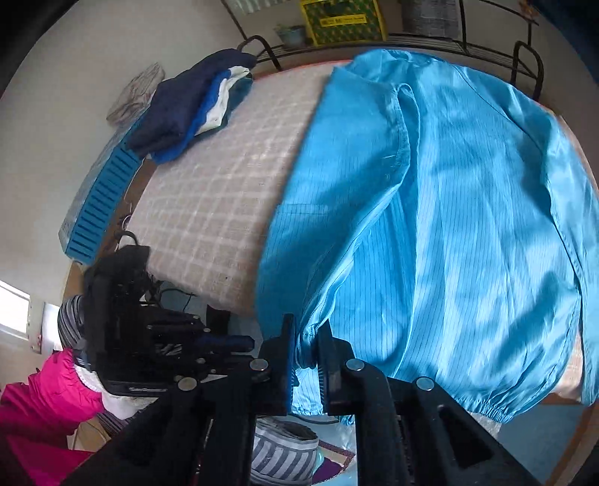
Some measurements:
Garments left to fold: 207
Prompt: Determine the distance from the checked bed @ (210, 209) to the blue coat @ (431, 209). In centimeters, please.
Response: 33cm

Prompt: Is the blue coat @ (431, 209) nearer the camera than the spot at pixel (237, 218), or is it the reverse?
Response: The blue coat @ (431, 209)

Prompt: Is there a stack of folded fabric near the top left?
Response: Yes, there is.

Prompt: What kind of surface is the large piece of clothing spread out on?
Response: A bed with a checked cover.

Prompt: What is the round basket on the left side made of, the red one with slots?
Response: The slotted basket is blue, not red or round.

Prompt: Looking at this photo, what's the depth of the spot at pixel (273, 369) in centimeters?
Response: 8cm

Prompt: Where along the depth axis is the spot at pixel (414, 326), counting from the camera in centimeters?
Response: 20cm

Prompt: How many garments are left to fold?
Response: There are 207 garments left to fold.

